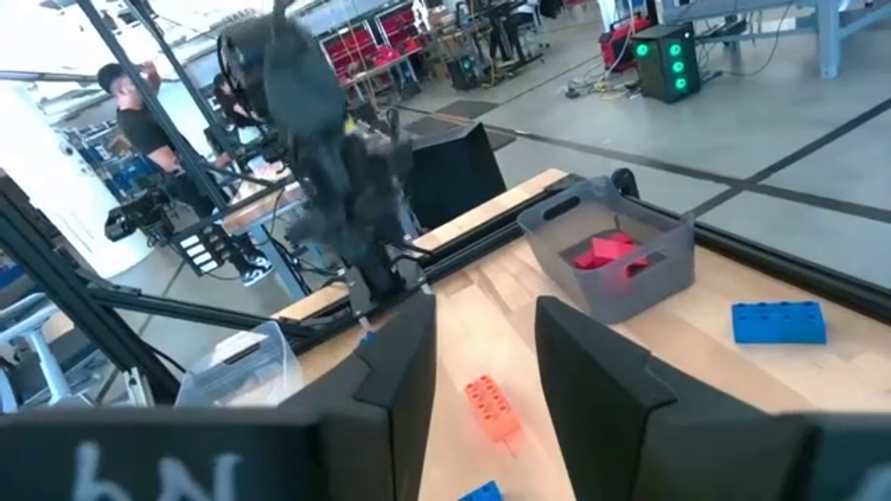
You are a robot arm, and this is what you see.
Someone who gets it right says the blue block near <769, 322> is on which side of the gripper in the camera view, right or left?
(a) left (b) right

(b)

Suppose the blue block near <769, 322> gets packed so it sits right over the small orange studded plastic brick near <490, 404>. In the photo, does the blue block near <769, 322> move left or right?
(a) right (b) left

(b)

